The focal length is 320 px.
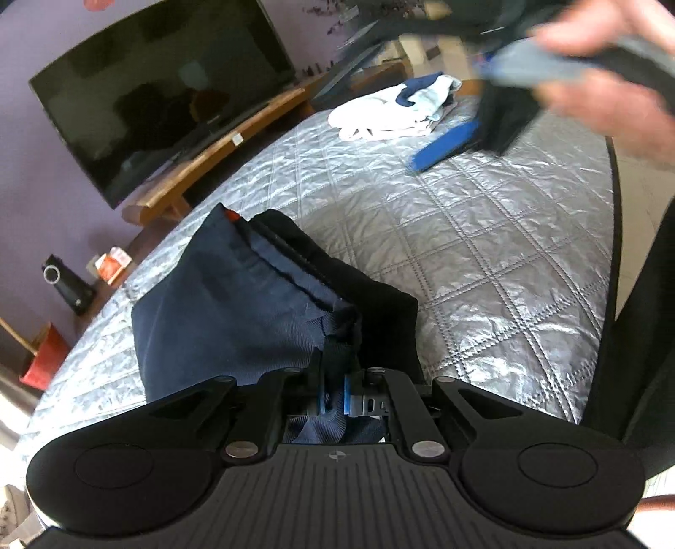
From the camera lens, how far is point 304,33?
1.474 metres

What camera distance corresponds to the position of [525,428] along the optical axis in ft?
0.197

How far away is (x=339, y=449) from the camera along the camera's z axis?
61 millimetres

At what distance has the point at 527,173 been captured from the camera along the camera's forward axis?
0.906 ft

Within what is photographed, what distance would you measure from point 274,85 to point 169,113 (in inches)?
21.30

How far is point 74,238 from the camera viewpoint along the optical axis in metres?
0.999

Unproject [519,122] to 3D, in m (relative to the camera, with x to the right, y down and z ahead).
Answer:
(0.125, -0.110, 0.169)

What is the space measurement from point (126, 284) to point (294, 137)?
1.530 feet

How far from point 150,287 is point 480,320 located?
1.511 ft

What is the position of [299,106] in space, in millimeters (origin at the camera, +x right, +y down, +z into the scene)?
(-165, -781, 1240)

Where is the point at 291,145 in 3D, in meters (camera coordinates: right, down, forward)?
(-0.094, -0.284, 0.607)

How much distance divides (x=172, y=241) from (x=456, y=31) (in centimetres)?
54.6

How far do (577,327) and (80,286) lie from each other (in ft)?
4.400

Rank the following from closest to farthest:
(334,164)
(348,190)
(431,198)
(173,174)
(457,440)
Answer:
1. (457,440)
2. (431,198)
3. (348,190)
4. (334,164)
5. (173,174)

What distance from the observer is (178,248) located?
0.487m

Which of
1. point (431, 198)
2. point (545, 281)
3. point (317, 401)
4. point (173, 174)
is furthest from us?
point (173, 174)

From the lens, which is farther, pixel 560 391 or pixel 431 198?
pixel 431 198

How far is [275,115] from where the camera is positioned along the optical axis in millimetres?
1130

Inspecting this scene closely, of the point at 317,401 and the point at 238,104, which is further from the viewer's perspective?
the point at 238,104

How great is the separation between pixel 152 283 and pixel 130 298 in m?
0.053

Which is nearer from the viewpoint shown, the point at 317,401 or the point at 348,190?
the point at 317,401

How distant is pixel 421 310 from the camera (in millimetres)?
224

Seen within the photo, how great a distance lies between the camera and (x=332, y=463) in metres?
0.056
